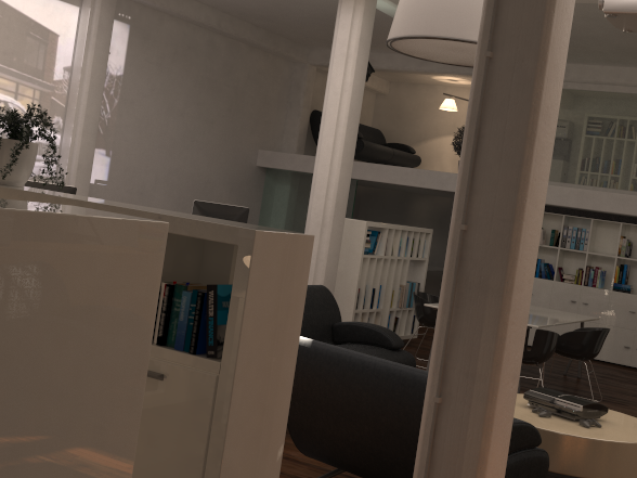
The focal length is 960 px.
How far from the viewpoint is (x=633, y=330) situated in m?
16.6

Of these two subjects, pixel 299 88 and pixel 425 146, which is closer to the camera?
pixel 299 88

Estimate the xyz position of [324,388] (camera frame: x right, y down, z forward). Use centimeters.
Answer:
(4, 100, 645)

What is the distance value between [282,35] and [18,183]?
14394 millimetres

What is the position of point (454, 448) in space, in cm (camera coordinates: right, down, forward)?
(74, 113, 520)

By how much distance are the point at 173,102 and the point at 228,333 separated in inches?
538

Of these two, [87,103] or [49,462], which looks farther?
[87,103]

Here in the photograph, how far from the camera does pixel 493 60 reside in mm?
5172

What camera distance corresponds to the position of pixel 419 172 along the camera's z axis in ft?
60.1

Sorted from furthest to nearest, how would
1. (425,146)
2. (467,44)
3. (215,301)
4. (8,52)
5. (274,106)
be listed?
(425,146), (274,106), (8,52), (467,44), (215,301)

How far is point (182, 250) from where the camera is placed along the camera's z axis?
5.04m

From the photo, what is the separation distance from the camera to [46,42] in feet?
48.9

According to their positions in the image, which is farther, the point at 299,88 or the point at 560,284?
the point at 299,88

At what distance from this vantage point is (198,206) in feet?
49.3

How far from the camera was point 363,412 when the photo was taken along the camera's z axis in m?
6.25

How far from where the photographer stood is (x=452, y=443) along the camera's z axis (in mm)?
5210

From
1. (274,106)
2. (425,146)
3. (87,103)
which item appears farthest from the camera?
(425,146)

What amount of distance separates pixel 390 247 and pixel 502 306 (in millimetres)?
9368

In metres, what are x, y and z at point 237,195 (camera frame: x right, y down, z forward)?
(-1.66, -0.90, 19.83)

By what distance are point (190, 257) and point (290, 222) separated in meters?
15.1

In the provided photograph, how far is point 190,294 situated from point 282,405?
0.76 m

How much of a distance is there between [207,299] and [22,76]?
1107cm

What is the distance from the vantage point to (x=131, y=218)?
3.80 meters
